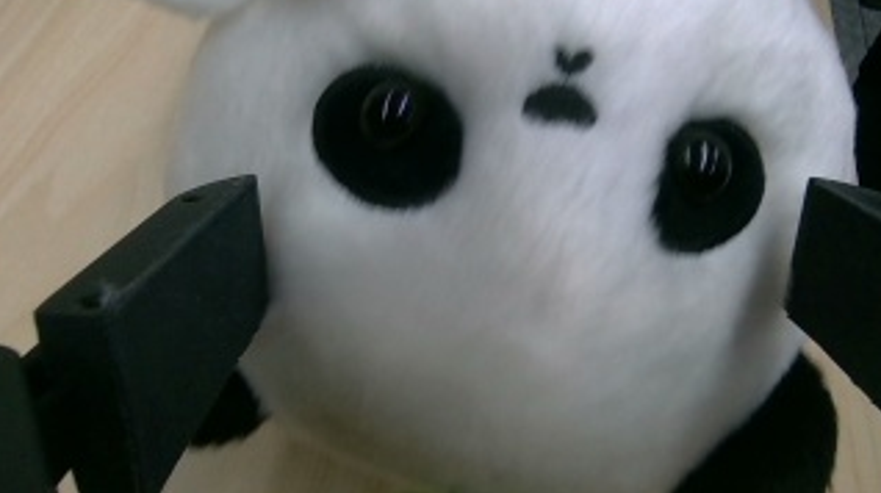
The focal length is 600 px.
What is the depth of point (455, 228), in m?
0.08
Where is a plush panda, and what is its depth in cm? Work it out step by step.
Pixel: (519, 92)
Opposite edges: (175, 163), (849, 163)
Size in pixels = 849 - 175 = 674 px
Real size ≈ 10.6 cm
Depth = focal length * real size / size in pixels = 600 * 10.6 / 674 = 9.4 cm
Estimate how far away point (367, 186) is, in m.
0.08
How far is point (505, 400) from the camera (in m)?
0.08
